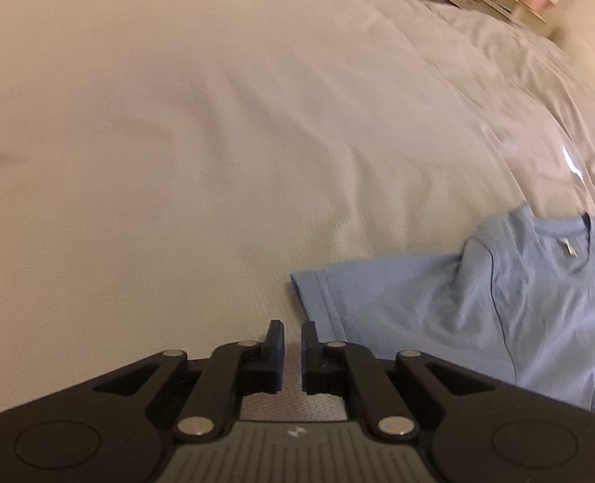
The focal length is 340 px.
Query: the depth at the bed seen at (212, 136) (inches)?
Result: ~10.5 in
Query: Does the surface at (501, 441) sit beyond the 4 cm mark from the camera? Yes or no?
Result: Yes
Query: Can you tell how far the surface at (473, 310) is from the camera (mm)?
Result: ~220 mm
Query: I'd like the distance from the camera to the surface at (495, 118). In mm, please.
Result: ~464 mm
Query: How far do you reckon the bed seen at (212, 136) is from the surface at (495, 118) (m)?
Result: ~0.454 m
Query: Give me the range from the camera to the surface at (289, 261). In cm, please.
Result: ~22.2 cm
